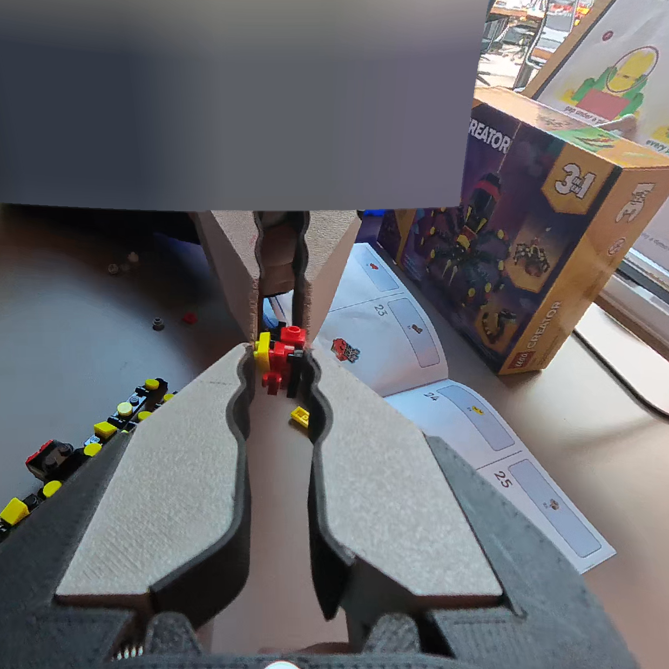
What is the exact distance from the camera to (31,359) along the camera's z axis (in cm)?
24.8

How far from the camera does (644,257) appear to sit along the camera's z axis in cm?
31.1

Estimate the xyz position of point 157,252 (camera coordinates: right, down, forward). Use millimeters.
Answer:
(-155, -67, 370)

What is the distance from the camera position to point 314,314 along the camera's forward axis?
0.527 ft

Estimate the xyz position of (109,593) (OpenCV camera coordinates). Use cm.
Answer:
(-3.3, 3.8, 5.5)

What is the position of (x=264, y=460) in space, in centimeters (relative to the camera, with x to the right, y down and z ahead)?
(-4.0, 7.0, 22.6)

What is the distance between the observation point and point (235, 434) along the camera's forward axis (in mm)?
94

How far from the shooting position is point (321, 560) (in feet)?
0.234

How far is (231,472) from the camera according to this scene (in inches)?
3.15

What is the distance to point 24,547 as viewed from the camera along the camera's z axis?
0.060 m

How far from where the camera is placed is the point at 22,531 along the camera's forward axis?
63 millimetres

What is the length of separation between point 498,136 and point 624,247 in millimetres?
102

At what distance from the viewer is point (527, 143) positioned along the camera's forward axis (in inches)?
11.47

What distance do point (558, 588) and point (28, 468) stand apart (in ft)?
0.697
